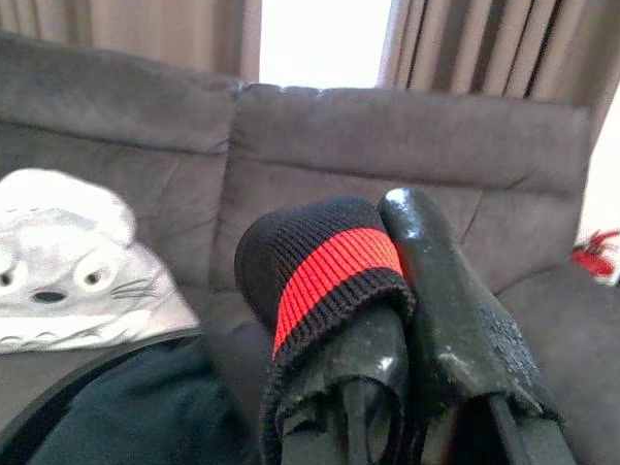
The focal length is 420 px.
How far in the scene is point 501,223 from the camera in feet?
3.102

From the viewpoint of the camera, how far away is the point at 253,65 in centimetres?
110.1

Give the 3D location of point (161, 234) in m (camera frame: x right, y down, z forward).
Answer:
(-0.330, 0.004, 0.938)

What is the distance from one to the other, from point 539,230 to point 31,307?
1.001m

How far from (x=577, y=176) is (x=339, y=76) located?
25.17 inches

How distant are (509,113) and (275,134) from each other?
1.738ft

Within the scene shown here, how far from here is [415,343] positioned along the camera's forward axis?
60 millimetres

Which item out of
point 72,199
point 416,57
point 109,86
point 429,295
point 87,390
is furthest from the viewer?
point 416,57

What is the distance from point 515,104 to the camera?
95.9 centimetres

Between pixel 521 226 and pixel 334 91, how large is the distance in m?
0.527

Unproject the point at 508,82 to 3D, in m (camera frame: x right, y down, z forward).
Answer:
(0.521, -0.393, 1.096)

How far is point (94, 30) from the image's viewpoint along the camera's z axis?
107.8 cm

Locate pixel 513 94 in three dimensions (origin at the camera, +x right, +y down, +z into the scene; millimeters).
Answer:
(534, -363, 1095)

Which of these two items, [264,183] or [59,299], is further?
[264,183]

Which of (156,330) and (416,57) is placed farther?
(416,57)

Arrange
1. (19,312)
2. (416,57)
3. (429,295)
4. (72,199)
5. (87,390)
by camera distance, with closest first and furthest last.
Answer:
1. (429,295)
2. (87,390)
3. (19,312)
4. (72,199)
5. (416,57)

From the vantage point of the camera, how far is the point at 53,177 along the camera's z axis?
0.792 metres

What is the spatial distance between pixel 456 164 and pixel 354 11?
19.48 inches

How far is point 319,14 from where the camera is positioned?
1.095 metres

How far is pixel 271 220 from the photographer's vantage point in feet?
0.277

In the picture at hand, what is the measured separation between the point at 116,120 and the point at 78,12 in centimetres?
39.8

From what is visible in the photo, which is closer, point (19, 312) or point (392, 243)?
point (392, 243)

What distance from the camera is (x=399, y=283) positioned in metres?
0.062
